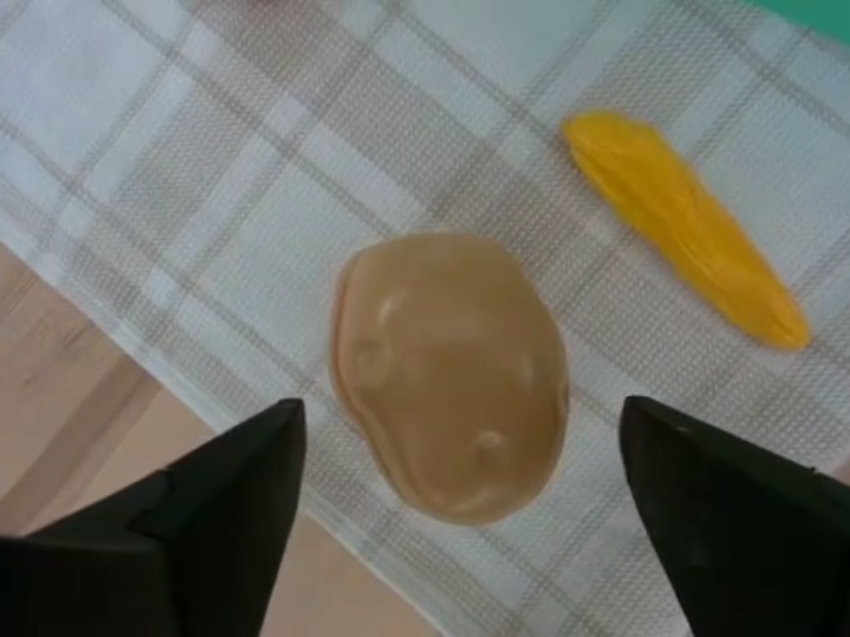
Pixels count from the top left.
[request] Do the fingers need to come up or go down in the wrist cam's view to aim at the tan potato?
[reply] Should be up.
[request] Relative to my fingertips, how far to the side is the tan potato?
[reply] 1 mm to the left, roughly.
